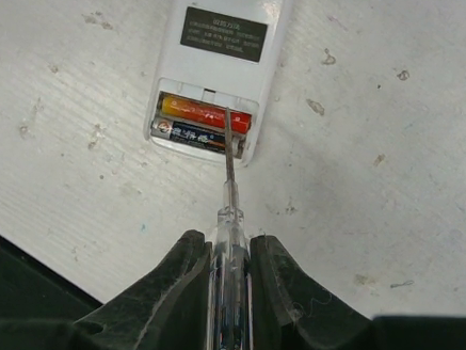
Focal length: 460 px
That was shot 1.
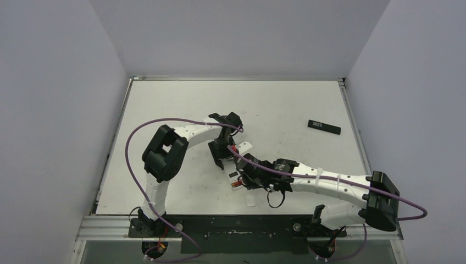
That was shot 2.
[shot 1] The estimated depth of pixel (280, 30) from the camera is 20.9 centimeters.
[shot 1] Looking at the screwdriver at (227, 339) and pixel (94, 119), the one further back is pixel (94, 119).
